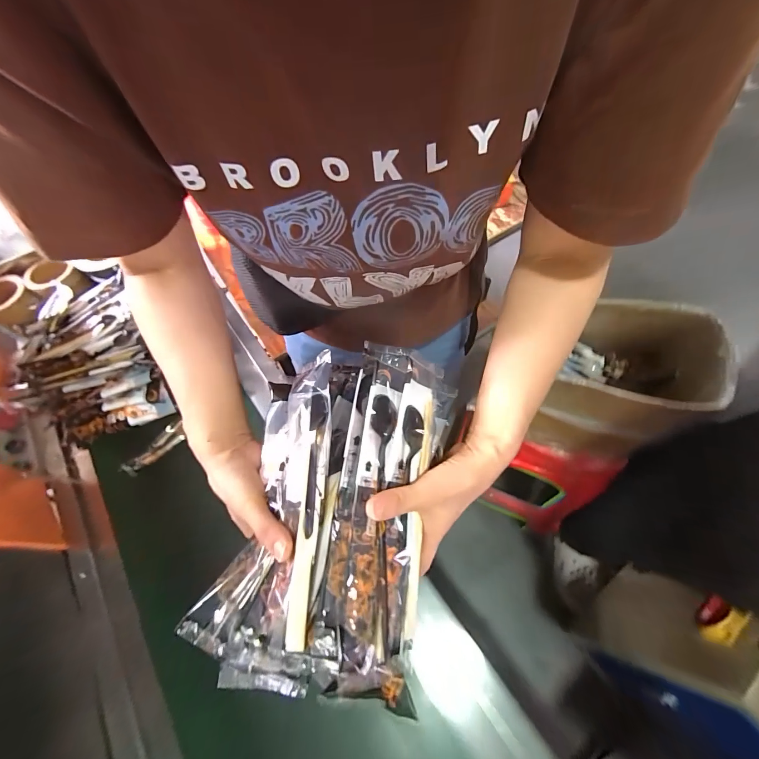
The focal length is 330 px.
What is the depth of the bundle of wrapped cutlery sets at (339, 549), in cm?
28.9
